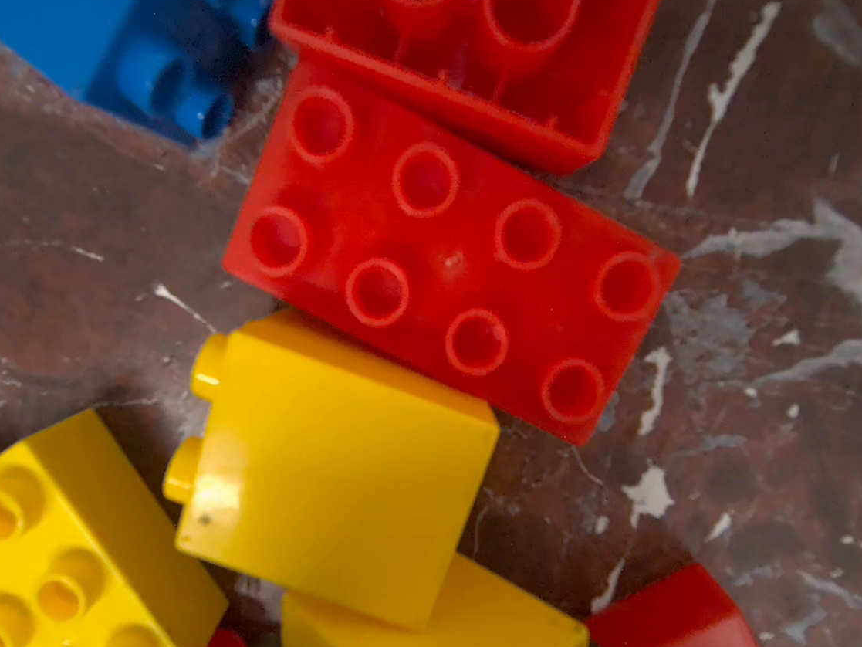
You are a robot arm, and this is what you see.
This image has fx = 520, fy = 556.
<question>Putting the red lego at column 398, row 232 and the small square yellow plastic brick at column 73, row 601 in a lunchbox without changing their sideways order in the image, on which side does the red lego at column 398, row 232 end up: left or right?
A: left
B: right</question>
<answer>B</answer>
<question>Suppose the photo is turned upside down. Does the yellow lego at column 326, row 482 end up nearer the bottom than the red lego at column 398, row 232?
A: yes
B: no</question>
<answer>B</answer>
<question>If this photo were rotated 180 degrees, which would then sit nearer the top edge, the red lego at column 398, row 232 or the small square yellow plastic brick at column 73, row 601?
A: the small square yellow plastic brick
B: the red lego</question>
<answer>A</answer>
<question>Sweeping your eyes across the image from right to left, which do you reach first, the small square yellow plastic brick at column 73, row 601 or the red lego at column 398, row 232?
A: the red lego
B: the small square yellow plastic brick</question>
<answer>A</answer>
